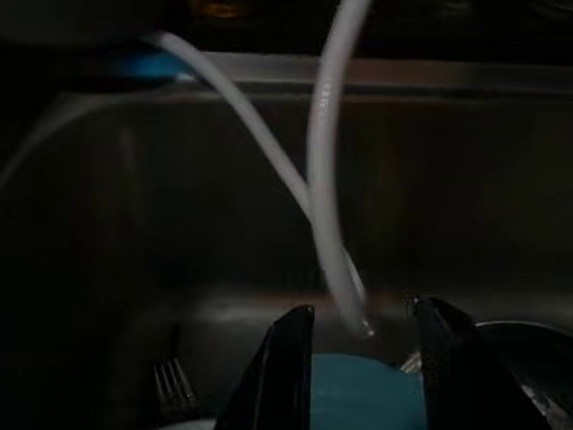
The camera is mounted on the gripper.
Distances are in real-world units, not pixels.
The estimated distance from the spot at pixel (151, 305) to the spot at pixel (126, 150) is 0.114 m.
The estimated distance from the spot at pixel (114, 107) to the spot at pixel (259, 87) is 0.083 m.
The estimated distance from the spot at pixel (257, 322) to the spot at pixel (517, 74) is 0.243 m.
